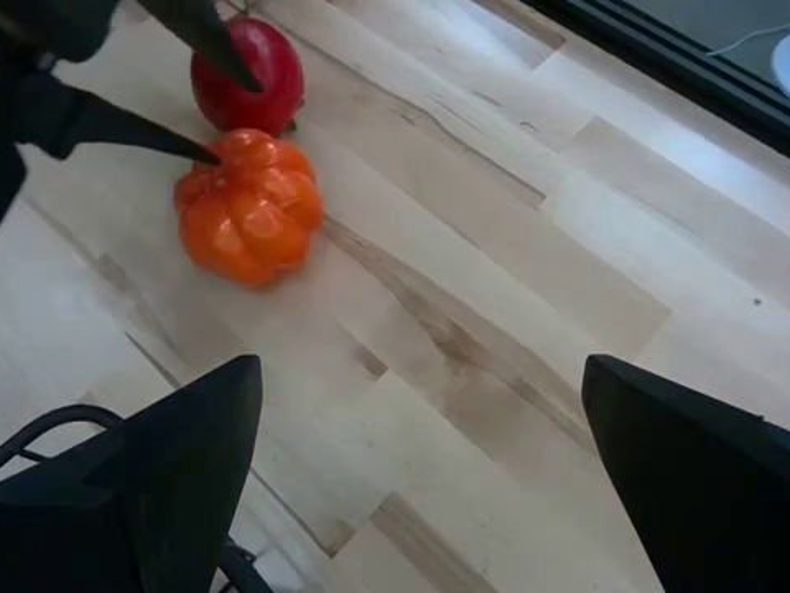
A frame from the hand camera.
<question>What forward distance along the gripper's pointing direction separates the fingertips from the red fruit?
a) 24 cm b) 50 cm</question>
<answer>a</answer>
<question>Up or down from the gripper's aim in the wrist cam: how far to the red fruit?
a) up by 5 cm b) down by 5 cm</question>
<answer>a</answer>
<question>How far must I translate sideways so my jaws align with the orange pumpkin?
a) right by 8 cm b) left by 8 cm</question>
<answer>b</answer>
